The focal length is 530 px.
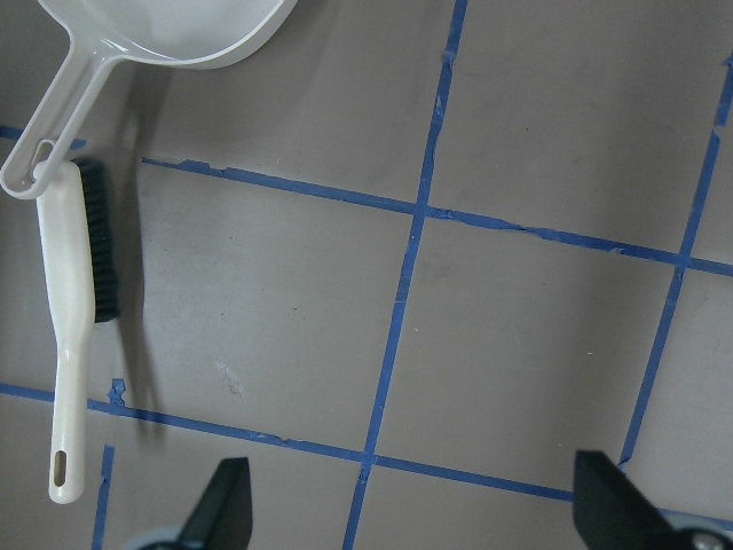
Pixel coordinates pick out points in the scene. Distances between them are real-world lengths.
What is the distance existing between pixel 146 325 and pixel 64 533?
233mm

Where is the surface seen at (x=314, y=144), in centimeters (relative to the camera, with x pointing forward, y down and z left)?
(46.3, -11.3, 4.7)

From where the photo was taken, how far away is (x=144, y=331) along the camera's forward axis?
493 millimetres

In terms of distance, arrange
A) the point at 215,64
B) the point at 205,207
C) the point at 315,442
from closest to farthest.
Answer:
the point at 215,64 < the point at 205,207 < the point at 315,442

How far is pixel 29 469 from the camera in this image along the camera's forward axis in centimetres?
51.7

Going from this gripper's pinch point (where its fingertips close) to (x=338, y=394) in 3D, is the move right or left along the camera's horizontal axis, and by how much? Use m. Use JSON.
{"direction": "left", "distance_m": 0.040}

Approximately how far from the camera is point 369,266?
0.477 m

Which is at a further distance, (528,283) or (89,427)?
(89,427)

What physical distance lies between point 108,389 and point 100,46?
0.988 feet

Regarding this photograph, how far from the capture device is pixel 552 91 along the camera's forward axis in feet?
1.475

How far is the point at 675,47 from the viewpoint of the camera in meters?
0.441

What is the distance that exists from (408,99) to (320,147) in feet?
0.281

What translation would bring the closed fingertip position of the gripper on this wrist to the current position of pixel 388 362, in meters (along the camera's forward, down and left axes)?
(0.330, 0.023, -0.007)

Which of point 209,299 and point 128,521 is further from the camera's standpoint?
point 128,521

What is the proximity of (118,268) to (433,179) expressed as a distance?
0.295 m

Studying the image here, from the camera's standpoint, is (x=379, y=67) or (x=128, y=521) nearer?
(x=379, y=67)

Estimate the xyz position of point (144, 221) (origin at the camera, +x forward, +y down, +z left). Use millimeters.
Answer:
(477, -48, 201)

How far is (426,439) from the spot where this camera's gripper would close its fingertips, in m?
0.356

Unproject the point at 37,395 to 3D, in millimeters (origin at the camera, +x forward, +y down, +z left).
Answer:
(505, 115, 316)

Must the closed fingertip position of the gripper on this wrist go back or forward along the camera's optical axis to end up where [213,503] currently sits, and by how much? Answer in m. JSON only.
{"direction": "back", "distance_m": 0.040}

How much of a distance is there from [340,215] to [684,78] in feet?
1.023

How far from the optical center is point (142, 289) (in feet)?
1.596

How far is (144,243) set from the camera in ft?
1.575

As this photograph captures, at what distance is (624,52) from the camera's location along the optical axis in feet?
1.453

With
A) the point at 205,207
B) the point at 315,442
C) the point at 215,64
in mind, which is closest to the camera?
the point at 215,64

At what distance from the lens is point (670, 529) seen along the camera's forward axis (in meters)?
0.111

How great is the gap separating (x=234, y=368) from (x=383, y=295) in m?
0.155
